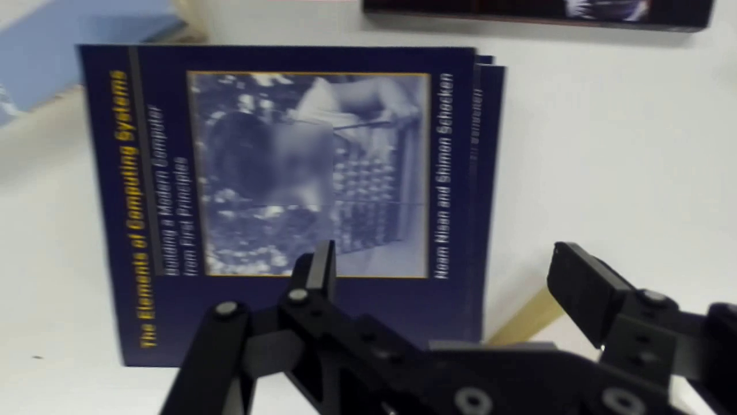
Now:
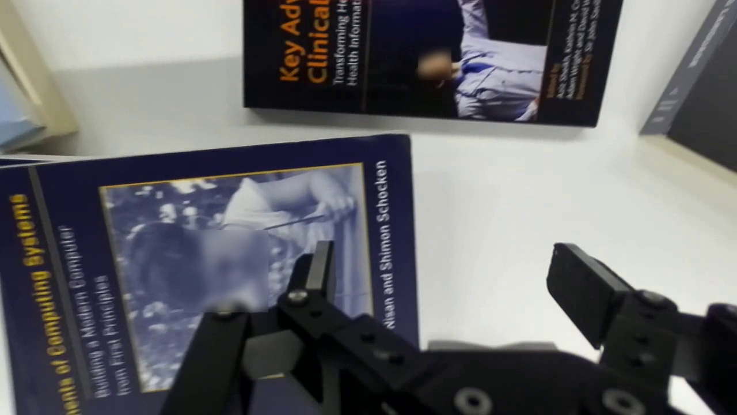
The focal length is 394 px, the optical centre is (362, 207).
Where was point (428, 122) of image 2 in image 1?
[534, 28]
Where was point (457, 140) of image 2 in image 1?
[561, 46]
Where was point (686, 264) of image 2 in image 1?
out of view
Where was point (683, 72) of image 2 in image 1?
out of view
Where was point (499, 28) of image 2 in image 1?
out of view
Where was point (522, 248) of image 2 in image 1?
[624, 159]
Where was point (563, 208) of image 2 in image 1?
[668, 117]
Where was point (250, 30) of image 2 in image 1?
out of view
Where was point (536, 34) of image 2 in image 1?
out of view
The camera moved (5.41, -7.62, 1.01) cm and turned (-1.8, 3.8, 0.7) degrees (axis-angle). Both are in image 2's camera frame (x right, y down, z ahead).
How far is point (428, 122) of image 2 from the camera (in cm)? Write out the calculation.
Same point in image 1: (534, 28)
Lens distortion: small
Corrected for the turn = (534, 28) rotated by (1.8, -3.8, -0.7) degrees = (504, 16)
Parallax in y = 16 - 122 = -106 px
Pixels from centre = 16 - 207 = -191 px
Depth = (focal length * move down - pixels from centre * move ahead) / parallax = (394 * (-7.62) - (-191) * 1.01) / (-106) = (-3002.28 - (-192.91)) / (-106) = -2809.37 / (-106) = 26.5 cm
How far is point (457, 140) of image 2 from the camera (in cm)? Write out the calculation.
Same point in image 1: (561, 46)
Lens distortion: small
Corrected for the turn = (561, 46) rotated by (1.8, -3.8, -0.7) degrees = (530, 34)
Parallax in y = 34 - 140 = -106 px
Pixels from centre = 34 - 207 = -173 px
Depth = (focal length * move down - pixels from centre * move ahead) / parallax = (394 * (-7.62) - (-173) * 1.01) / (-106) = (-3002.28 - (-174.73)) / (-106) = -2827.55 / (-106) = 26.7 cm
